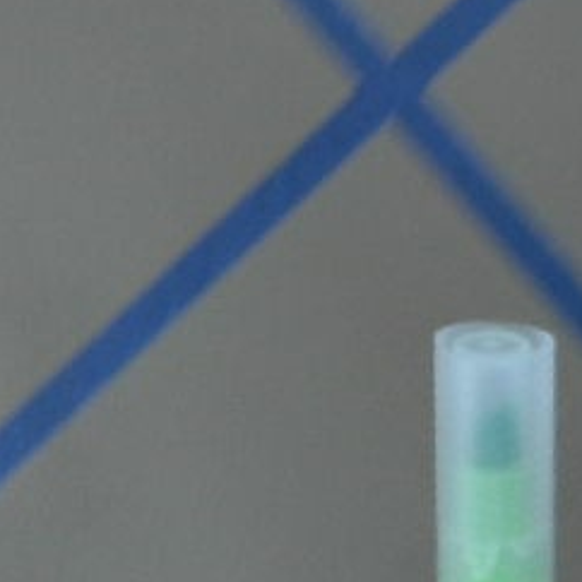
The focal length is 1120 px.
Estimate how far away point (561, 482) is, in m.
0.271
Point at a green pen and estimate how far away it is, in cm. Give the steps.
Pixel: (496, 371)
Edge pixels: (438, 520), (551, 520)
Size in pixels = 551 - 438 = 113 px
Physical size ≈ 1.5 cm
Distance from the camera = focal length · physical size / size in pixels = 1120 · 1.5 / 113 = 14.9 cm
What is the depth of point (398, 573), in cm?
27.2
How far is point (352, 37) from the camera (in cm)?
26.7
